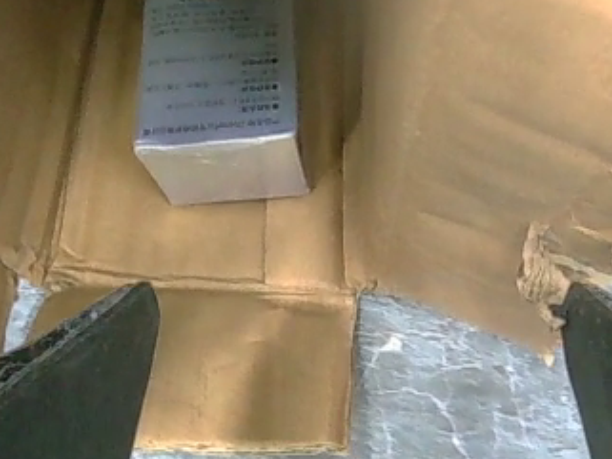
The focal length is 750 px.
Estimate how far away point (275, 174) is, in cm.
21.9
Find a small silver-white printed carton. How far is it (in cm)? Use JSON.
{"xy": [222, 6], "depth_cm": 21.2}
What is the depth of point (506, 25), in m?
0.101
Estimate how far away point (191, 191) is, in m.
0.223
